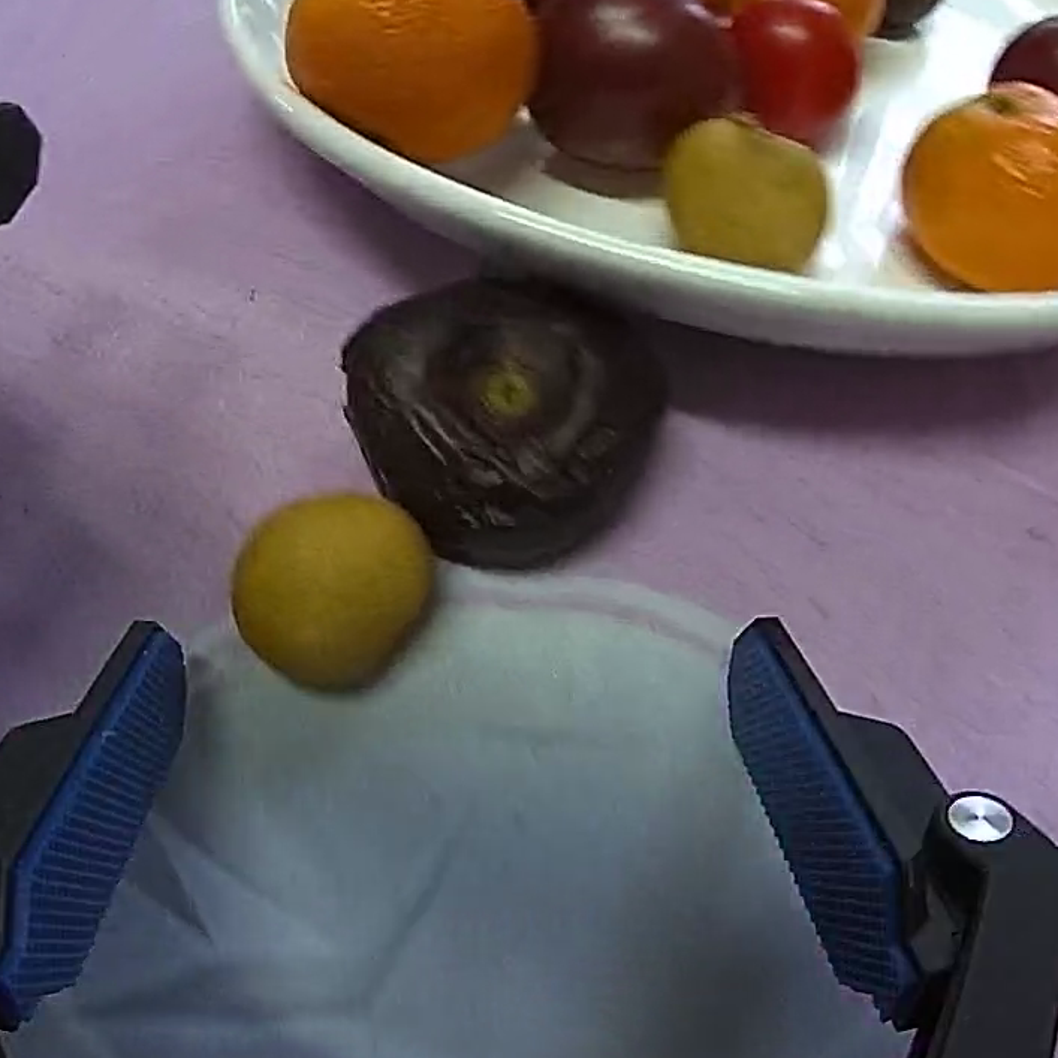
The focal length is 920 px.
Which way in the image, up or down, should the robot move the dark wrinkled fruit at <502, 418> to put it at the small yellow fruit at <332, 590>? down
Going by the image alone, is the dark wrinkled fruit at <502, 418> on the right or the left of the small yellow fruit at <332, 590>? right
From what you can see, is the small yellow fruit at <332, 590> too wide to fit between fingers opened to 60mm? nope
